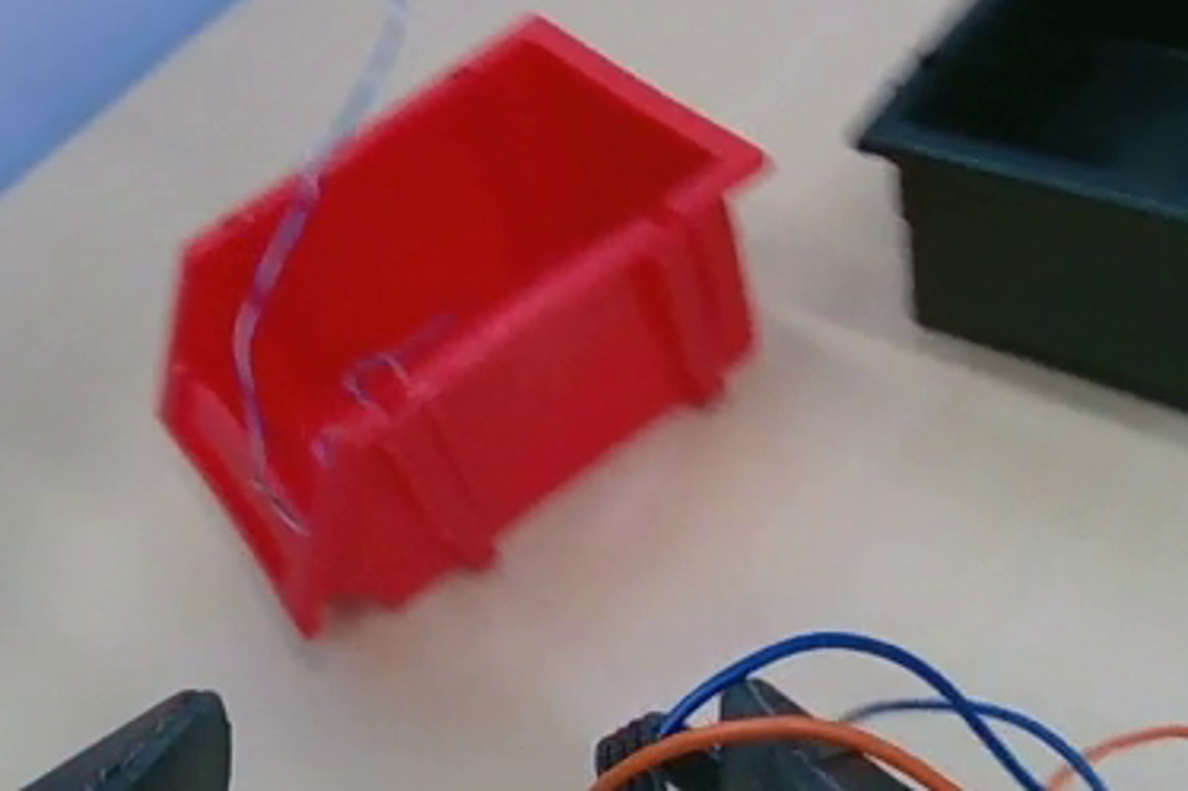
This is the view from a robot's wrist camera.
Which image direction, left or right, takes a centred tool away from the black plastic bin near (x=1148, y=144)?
left
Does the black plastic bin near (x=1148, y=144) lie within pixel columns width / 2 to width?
yes
